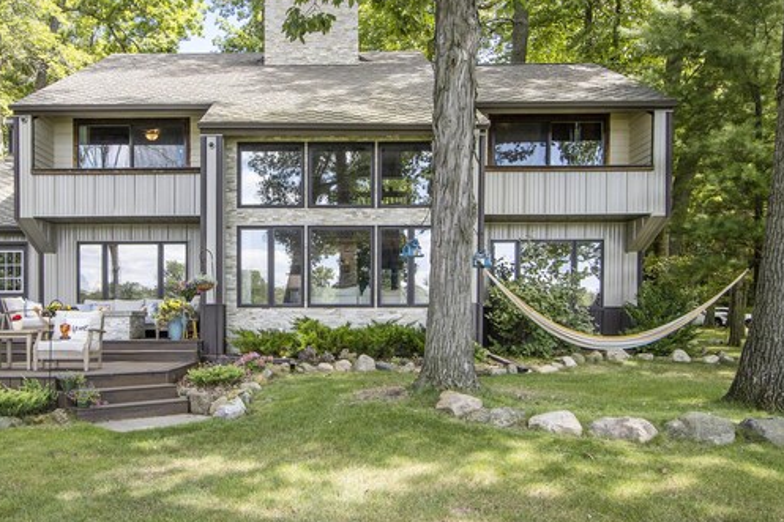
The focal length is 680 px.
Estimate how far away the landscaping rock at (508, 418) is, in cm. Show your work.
Edge pixels: (488, 417), (524, 417)
Actual span ≈ 37.8 cm
Span in pixels = 524 - 488 = 36 px
Distance = focal length × actual span / span in pixels = 680 × 37.8 / 36 = 714.0 cm
